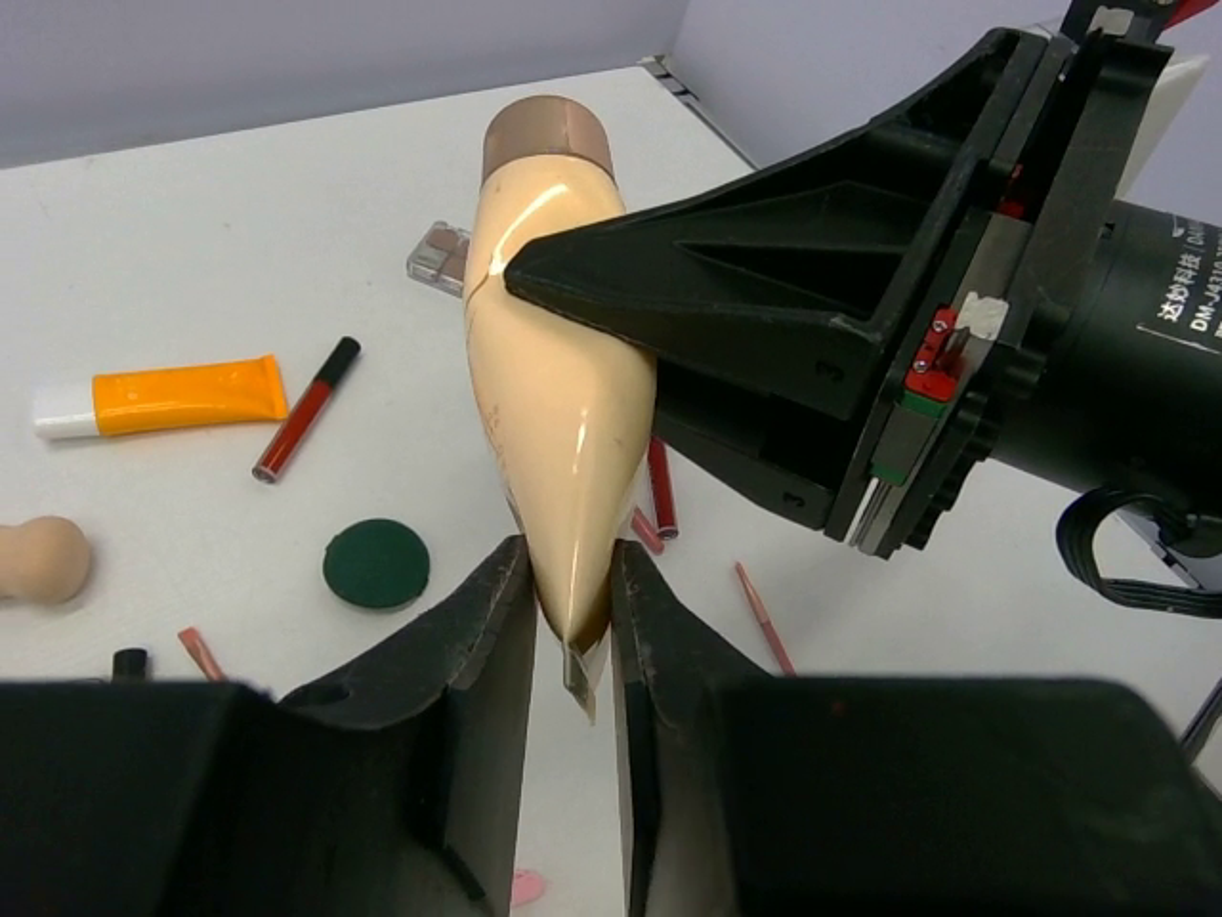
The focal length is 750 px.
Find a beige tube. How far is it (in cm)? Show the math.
Location: (562, 390)
Edge pixels: (484, 421), (653, 389)
Apparent size = √((653 − 484)² + (421 − 389)²) = 172 px
Actual size ≈ 3.4 cm
Depth = focal length × actual size ÷ apparent size = 750 × 3.4 ÷ 172 = 14.8 cm
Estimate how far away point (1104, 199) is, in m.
0.124
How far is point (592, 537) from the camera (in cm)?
12.9
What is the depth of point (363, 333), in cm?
46.3
